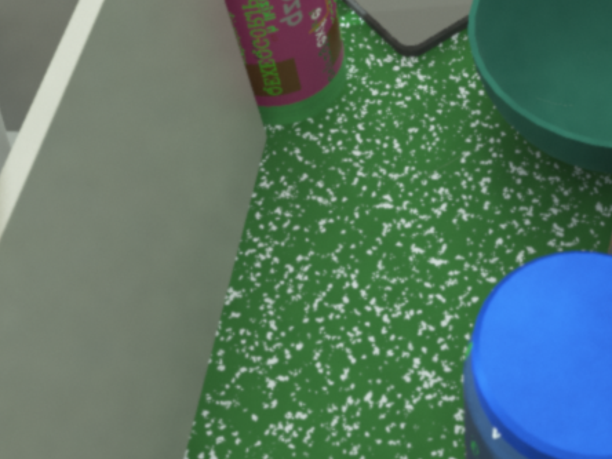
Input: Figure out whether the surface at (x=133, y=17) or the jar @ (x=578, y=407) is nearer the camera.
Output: The jar @ (x=578, y=407)
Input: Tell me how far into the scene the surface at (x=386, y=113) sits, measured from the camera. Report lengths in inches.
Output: 17.6 inches
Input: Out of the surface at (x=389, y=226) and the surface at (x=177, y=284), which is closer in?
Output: The surface at (x=177, y=284)
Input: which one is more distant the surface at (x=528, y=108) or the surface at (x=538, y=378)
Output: The surface at (x=528, y=108)
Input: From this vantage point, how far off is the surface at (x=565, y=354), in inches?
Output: 9.3 inches
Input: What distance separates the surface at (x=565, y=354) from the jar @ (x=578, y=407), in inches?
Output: 0.6 inches
